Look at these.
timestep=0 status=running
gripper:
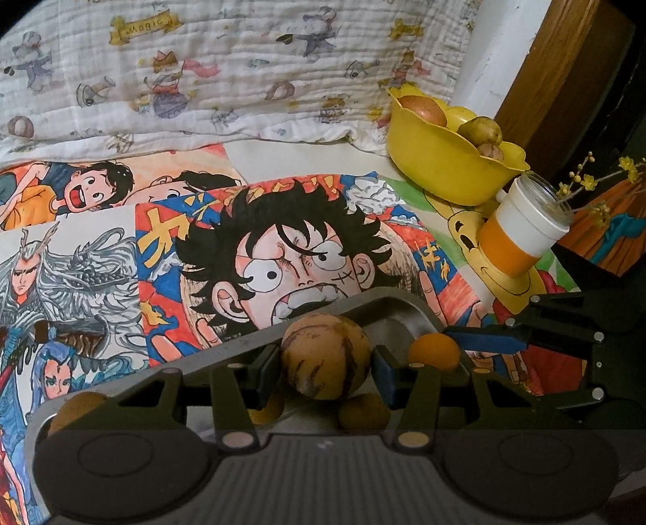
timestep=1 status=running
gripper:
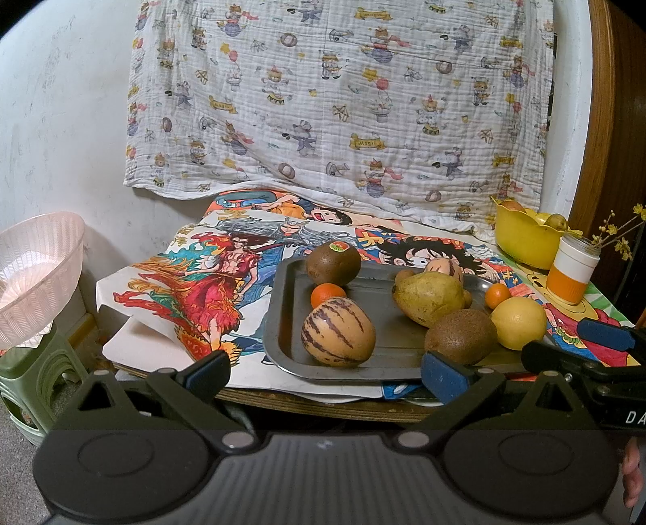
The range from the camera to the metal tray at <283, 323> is 24.7 centimetres.
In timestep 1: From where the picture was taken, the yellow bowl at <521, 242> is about 47.6 centimetres away.
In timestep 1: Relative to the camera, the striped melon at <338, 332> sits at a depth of 19.6 centimetres.
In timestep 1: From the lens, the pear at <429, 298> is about 26.5 centimetres away.
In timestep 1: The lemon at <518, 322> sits 24.1 centimetres from the camera.
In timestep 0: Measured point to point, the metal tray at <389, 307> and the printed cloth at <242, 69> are 28.5 centimetres apart.
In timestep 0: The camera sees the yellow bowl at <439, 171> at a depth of 31.0 centimetres.
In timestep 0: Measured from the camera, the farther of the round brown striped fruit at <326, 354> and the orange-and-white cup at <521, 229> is the orange-and-white cup.
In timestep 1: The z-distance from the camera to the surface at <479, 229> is 60.0 centimetres.
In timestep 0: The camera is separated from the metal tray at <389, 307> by 22.7 centimetres.
